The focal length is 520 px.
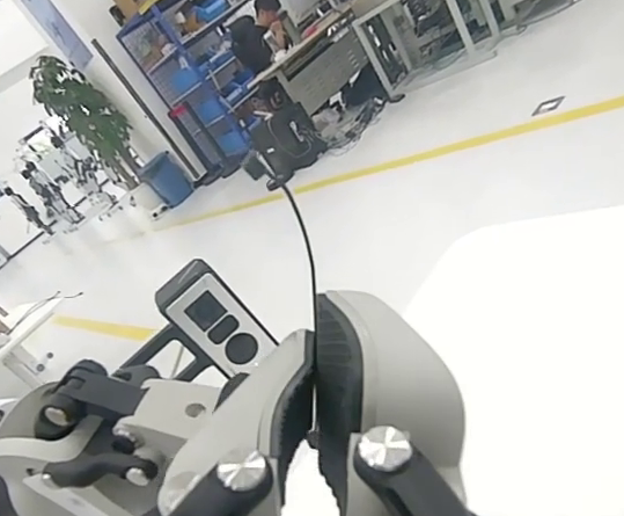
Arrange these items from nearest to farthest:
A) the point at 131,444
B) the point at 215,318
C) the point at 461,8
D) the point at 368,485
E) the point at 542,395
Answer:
the point at 368,485, the point at 131,444, the point at 215,318, the point at 542,395, the point at 461,8

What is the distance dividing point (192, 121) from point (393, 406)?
17.644 feet

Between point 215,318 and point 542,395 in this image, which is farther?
point 542,395

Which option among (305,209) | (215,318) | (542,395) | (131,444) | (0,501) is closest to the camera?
(131,444)

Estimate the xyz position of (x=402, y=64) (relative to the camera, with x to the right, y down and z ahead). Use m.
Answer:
(0.711, -1.468, 4.288)

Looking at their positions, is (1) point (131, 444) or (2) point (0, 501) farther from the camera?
(2) point (0, 501)

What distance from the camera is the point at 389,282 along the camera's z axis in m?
2.100

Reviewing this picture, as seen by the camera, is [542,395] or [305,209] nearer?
[542,395]

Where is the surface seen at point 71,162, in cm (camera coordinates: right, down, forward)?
(-271.7, -100.6, 599.4)

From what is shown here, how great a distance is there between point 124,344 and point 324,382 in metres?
3.344

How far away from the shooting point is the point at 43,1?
15.530ft

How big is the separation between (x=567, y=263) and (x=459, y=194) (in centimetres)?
192.0

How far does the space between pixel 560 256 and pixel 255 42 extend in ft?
13.996

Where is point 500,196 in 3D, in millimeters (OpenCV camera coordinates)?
(768, -227, 2145)

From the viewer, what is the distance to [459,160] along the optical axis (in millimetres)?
2684

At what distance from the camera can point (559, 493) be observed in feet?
1.075

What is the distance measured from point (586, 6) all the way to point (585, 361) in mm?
3685

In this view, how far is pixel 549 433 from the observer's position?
370mm

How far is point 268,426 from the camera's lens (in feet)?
0.295

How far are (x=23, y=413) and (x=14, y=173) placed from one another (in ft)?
23.083

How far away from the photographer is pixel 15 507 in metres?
0.189

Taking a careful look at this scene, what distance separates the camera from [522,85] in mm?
2976

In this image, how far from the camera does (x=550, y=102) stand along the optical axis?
8.485 ft
